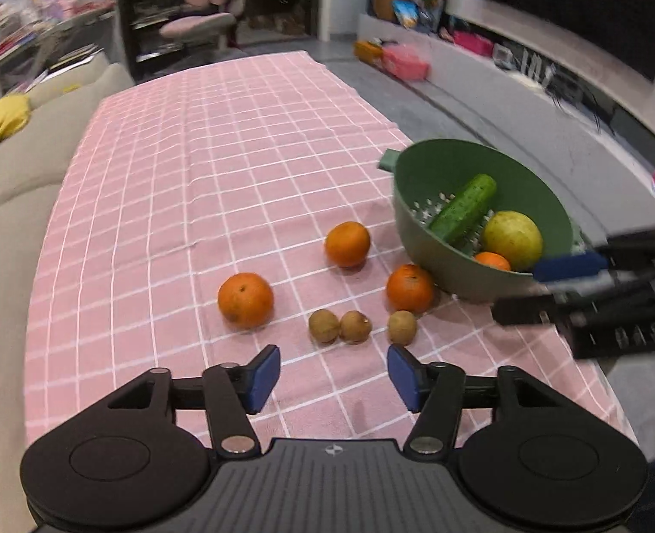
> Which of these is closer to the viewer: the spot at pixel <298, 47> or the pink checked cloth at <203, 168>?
the pink checked cloth at <203, 168>
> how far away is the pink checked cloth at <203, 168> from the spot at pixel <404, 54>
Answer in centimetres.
192.5cm
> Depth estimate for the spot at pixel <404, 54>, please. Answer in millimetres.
1708mm
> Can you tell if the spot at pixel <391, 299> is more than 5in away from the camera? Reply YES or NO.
YES
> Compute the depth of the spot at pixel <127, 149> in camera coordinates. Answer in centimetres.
45.3cm
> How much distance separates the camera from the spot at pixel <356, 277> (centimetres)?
30.3cm
